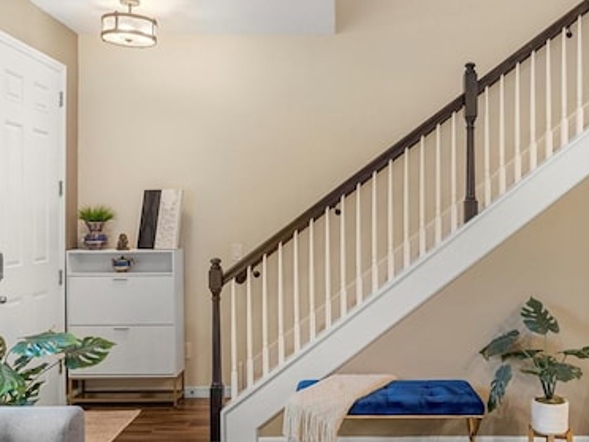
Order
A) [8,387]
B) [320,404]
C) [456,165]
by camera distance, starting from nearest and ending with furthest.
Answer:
[8,387] < [320,404] < [456,165]

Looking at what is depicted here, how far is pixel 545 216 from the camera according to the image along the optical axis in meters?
3.81

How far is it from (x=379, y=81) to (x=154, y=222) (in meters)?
2.05

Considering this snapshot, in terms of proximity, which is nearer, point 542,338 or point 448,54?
point 542,338

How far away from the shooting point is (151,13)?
453cm

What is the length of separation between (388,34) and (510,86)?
3.34ft

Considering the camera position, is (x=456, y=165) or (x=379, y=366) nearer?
(x=379, y=366)

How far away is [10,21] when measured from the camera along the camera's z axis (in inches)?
161

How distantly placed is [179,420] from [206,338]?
0.73 meters

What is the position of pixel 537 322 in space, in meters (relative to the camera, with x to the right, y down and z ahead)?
(1.38, 0.58, 3.59)

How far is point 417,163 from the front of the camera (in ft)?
15.9

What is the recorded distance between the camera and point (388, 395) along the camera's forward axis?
352 cm

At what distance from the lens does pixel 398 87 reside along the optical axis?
16.4ft

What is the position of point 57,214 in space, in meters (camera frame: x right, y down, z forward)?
(-1.70, -0.05, 4.83)

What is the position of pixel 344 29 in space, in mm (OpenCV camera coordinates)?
(391, -1487, 5031)

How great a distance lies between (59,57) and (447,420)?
3676 millimetres

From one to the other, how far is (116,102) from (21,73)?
3.32 ft

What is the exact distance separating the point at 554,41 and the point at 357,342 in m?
2.63

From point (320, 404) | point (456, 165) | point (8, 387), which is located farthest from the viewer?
point (456, 165)

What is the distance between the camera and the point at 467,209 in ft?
12.9

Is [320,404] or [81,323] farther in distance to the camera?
[81,323]

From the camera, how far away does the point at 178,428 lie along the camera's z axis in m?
4.47

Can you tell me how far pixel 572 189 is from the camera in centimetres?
379
